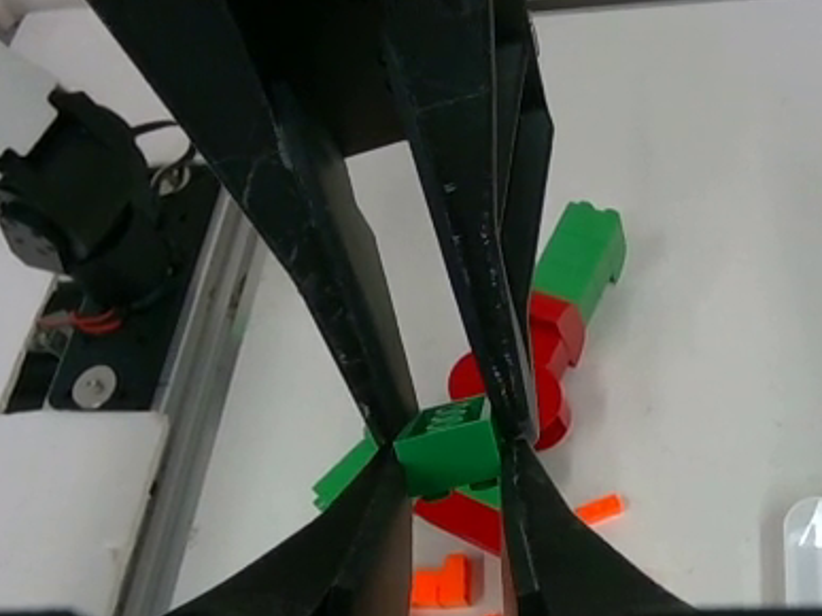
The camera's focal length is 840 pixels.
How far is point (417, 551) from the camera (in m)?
0.446
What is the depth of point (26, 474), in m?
0.514
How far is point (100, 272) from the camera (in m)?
0.516
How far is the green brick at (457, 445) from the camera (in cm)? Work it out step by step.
True size ~ 1.6 cm
Edges: (400, 461), (494, 435)
Apparent size = sqrt((494 - 400)**2 + (461 - 435)**2) = 98 px
Depth = focal length * true size / apparent size = 840 * 1.6 / 98 = 13.7 cm
